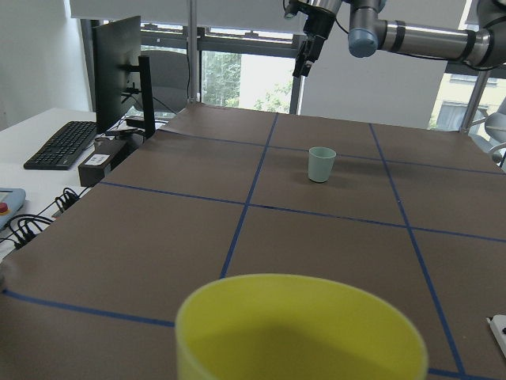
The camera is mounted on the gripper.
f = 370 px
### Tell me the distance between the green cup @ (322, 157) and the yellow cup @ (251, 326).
about 885 millimetres

